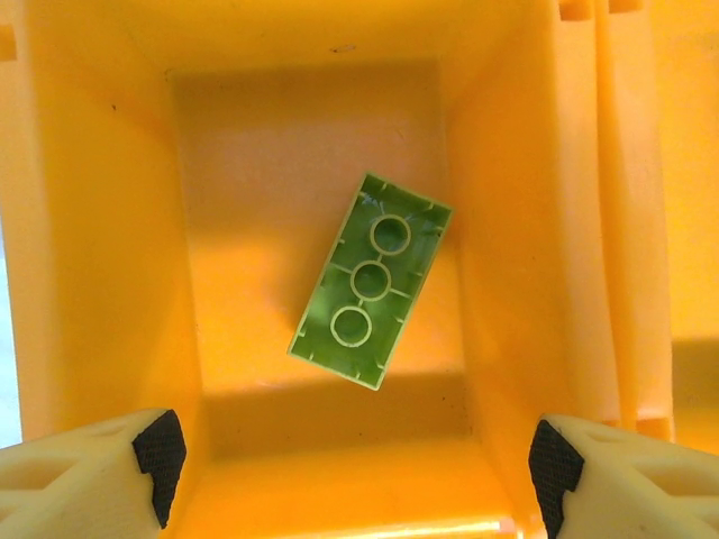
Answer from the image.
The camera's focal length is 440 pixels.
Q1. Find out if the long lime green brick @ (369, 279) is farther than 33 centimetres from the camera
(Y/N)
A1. N.

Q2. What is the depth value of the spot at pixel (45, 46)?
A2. Its depth is about 9.2 centimetres.

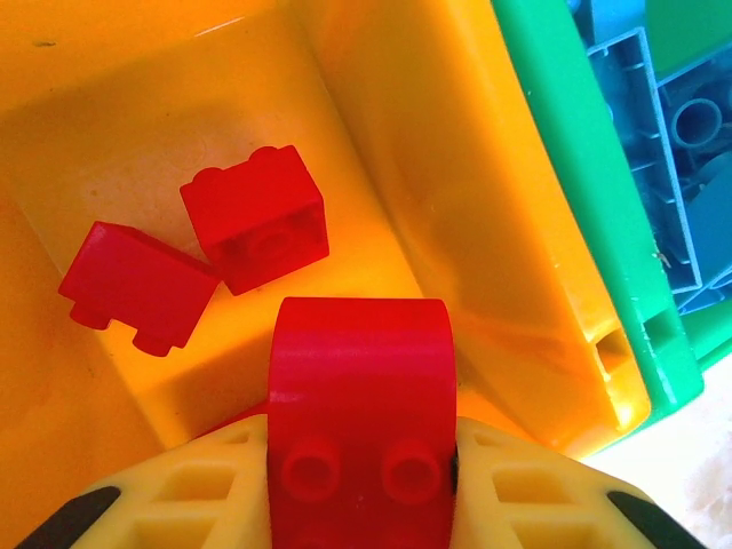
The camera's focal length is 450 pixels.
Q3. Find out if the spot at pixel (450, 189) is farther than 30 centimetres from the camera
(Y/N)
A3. N.

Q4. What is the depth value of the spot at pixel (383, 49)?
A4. Its depth is about 10.2 centimetres.

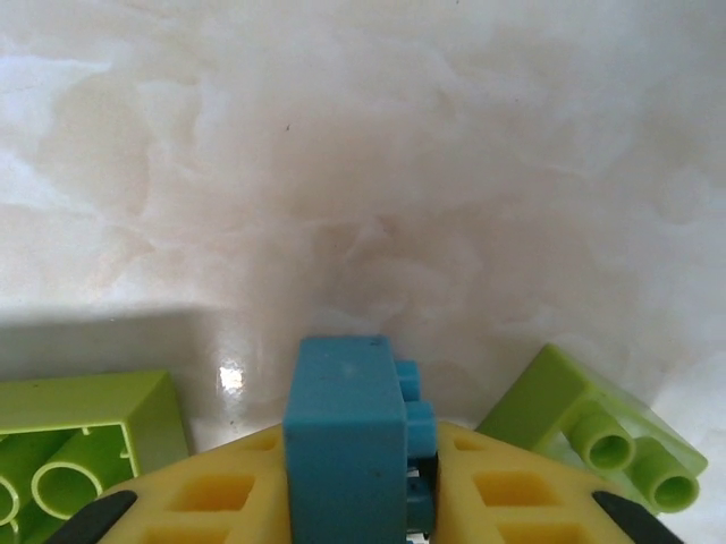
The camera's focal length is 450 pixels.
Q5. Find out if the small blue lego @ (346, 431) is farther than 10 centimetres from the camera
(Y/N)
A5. N.

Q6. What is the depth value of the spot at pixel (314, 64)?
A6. Its depth is about 8.3 centimetres.

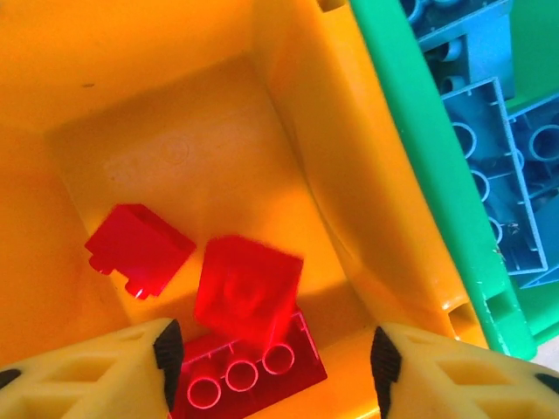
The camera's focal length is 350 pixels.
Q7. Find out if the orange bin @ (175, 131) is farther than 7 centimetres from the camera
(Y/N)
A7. Y.

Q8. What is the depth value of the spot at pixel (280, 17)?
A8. Its depth is about 10.2 centimetres.

